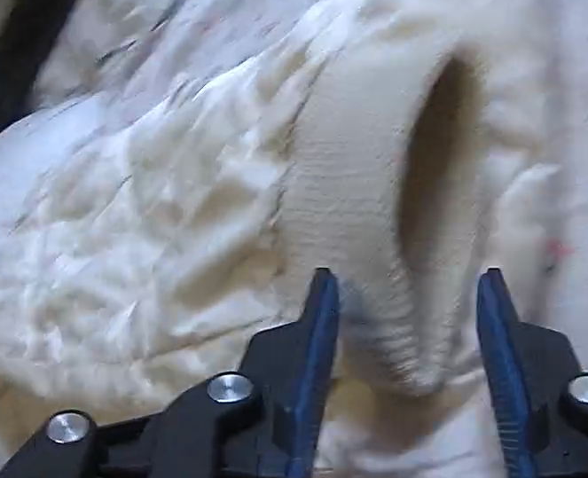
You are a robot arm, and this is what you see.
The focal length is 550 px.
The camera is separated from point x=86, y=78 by 76.8 centimetres.
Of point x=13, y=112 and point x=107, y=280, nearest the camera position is point x=107, y=280.
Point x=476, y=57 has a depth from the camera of 15.7 centimetres.
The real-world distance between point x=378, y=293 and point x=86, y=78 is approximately 75.9 centimetres.
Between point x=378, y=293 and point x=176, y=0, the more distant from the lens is point x=176, y=0.
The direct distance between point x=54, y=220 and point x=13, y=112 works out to 56.7 centimetres.
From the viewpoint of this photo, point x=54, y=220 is 34.2 centimetres away.
